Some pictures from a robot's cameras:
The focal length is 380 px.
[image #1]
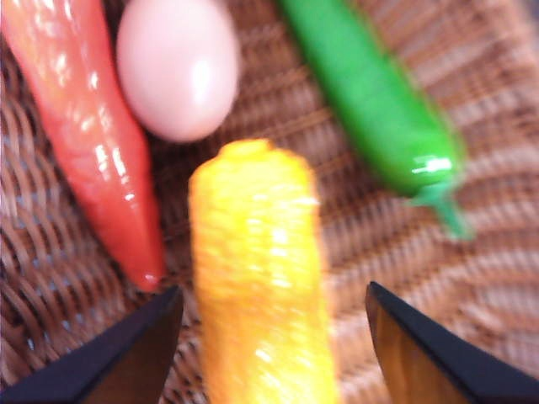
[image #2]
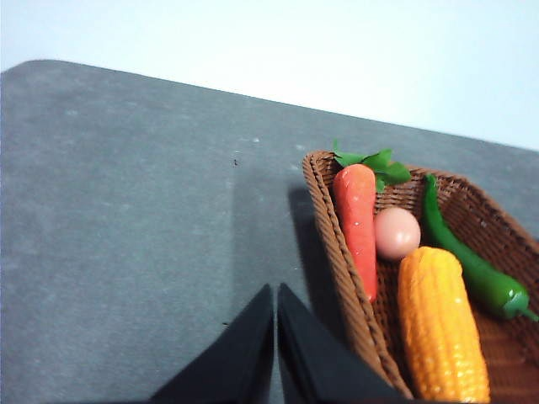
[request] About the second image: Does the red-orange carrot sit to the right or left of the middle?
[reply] Right.
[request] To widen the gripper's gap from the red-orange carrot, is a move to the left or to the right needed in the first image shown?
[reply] Right.
